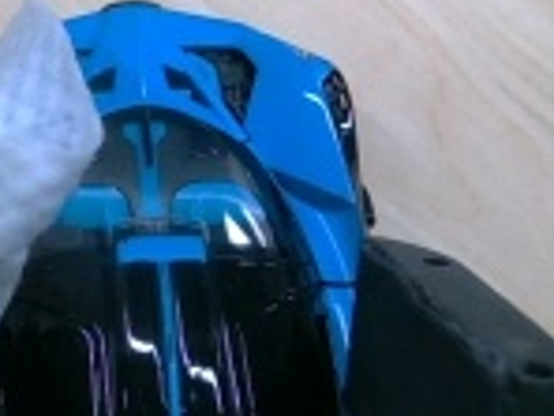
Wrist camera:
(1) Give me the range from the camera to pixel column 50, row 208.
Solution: About 8.6 cm
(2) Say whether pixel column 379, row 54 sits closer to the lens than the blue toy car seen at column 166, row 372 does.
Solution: Nope
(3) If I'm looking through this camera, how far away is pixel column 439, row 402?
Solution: About 7.8 cm
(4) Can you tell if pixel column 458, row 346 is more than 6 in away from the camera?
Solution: Nope
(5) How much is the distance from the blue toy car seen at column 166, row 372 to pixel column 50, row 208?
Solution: About 2.4 cm
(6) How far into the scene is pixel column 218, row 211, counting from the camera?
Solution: About 11.6 cm
